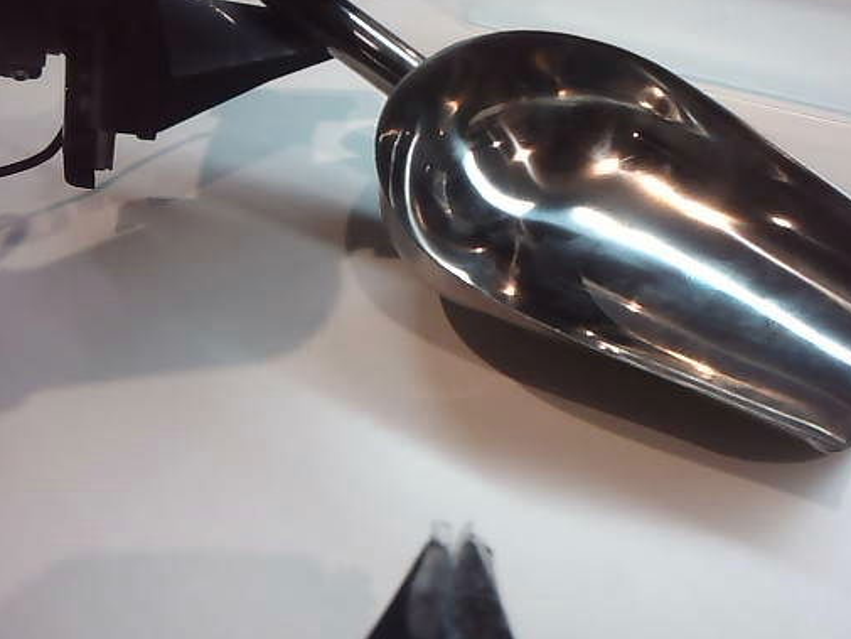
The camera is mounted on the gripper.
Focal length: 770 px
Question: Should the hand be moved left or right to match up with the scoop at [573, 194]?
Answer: right

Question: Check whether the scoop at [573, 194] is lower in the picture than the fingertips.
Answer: no

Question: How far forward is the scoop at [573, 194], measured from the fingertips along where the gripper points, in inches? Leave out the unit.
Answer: 5.3

